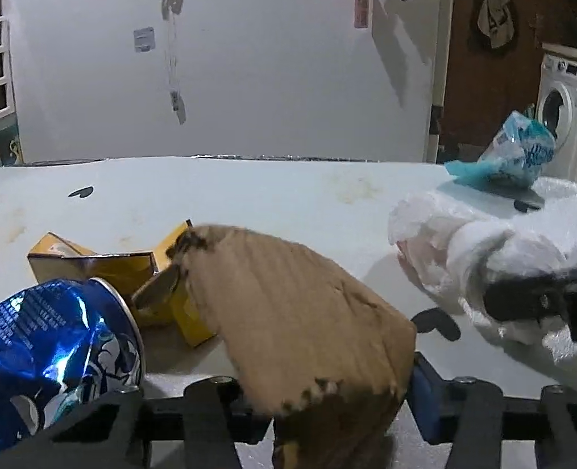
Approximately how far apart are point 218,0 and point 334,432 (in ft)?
3.162

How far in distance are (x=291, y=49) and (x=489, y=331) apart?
82.8 centimetres

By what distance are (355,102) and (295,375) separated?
35.31 inches

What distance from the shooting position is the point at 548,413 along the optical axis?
0.242 feet

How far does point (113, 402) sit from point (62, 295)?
0.082 meters

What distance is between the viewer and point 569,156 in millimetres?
2061

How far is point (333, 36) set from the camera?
854 millimetres

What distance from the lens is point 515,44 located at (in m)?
2.510

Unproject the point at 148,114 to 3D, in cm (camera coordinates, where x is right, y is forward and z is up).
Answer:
(-36.1, 101.0, 30.4)

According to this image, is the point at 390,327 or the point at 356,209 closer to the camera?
the point at 390,327

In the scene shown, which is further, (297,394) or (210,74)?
(210,74)

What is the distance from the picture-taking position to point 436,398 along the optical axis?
98 millimetres

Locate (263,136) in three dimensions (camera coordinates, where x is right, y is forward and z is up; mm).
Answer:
(-62, 993, 233)

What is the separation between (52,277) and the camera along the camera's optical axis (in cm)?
18.8

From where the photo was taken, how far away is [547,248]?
0.565 ft

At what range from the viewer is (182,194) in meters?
0.378

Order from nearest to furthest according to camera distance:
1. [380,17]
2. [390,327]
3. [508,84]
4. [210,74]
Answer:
1. [390,327]
2. [380,17]
3. [210,74]
4. [508,84]
